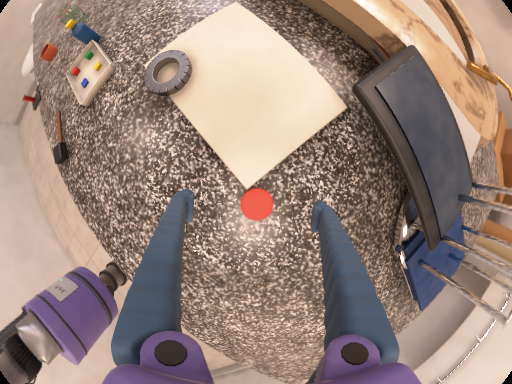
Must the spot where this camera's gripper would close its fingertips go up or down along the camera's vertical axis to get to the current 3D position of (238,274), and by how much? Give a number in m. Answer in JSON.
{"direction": "down", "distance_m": 0.152}

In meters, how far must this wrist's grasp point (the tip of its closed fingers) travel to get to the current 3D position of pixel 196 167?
0.141

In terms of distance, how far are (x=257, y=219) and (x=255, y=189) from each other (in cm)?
5.7

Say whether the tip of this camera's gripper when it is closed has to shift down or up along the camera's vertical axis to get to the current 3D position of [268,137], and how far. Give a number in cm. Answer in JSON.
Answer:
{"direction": "up", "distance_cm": 12.5}

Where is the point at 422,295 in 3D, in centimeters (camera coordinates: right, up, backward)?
(48.5, -30.1, -33.3)

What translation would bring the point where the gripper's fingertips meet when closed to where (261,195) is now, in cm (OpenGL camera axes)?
(1.5, 2.1, -4.2)

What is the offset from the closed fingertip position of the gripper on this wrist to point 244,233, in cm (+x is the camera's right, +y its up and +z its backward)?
(-1.8, -5.5, -6.7)

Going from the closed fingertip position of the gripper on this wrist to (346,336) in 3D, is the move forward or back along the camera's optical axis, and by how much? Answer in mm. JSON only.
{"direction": "back", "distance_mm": 258}

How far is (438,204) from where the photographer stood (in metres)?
0.220

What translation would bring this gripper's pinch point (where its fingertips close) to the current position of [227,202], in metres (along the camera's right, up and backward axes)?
(-0.050, 0.008, -0.057)

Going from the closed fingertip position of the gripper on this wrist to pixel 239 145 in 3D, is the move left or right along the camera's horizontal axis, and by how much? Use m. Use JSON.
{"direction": "left", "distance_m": 0.025}

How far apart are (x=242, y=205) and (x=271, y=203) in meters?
0.054

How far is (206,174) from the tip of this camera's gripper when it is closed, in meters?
0.119

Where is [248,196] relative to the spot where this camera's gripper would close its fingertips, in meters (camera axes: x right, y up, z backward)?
(-0.009, 0.020, -0.042)

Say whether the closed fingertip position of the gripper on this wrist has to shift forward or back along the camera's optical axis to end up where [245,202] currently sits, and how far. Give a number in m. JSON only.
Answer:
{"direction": "forward", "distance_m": 0.043}

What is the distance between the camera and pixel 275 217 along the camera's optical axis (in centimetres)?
36.5

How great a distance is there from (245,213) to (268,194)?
0.182 feet

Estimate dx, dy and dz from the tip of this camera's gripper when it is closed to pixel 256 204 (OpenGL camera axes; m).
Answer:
(0.006, 0.005, -0.044)

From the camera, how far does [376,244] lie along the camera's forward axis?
0.381 m

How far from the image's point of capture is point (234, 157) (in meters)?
0.331
